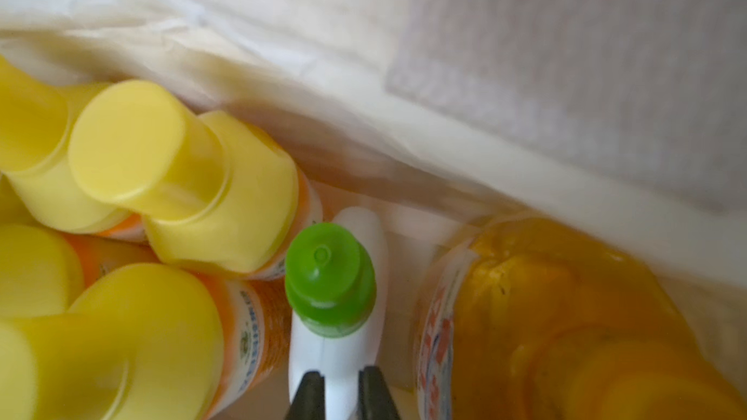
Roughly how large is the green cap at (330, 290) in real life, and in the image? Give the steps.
Actual size ≈ 3.6 cm
Edges: (321, 223), (337, 337)
Size in pixels = √((337 − 321)² + (337 − 223)²) = 115 px
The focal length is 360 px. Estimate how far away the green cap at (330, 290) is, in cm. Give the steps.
Distance from the camera = focal length × actual size / size in pixels = 360 × 3.6 / 115 = 11.3 cm
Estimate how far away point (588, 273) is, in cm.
10.4
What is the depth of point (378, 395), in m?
0.081
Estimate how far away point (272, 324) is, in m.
0.162
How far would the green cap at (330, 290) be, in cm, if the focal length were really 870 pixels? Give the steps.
Distance from the camera = focal length × actual size / size in pixels = 870 × 3.6 / 115 = 27.2 cm
